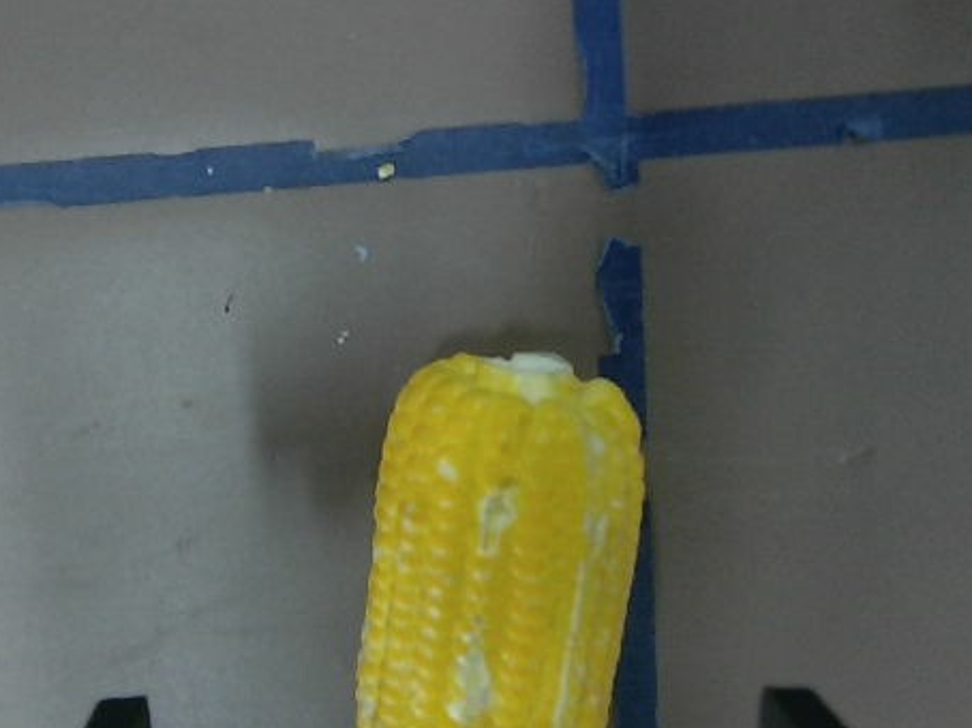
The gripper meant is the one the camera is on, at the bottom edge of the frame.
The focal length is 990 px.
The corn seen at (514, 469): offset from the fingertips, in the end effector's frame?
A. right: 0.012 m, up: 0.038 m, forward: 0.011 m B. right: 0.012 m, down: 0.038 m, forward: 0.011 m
A
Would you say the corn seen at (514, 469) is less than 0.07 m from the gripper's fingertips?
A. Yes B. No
A
